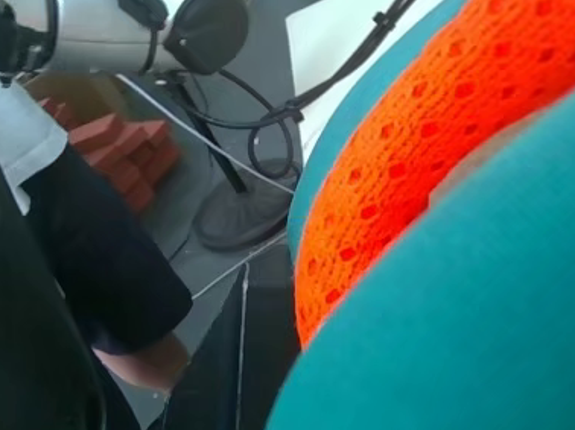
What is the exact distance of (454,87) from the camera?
0.204 ft

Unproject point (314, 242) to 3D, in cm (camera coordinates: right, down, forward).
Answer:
(0.3, 0.3, 6.7)

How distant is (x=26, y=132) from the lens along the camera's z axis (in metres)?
0.65

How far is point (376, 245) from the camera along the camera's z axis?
65 millimetres

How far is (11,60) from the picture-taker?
1.050ft

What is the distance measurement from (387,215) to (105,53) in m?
0.34

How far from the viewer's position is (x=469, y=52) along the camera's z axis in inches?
2.47

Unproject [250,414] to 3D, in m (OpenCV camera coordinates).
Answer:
(-0.004, 0.023, 0.067)

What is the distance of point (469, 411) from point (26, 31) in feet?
1.09

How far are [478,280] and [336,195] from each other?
20mm

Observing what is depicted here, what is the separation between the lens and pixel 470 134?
0.06m

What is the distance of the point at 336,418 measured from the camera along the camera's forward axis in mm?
55

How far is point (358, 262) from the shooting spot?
0.07 metres

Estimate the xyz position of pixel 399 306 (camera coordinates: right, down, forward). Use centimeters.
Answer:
(1.0, 0.8, 5.4)

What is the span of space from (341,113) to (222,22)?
1.142 feet

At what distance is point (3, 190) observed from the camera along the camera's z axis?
24.4cm
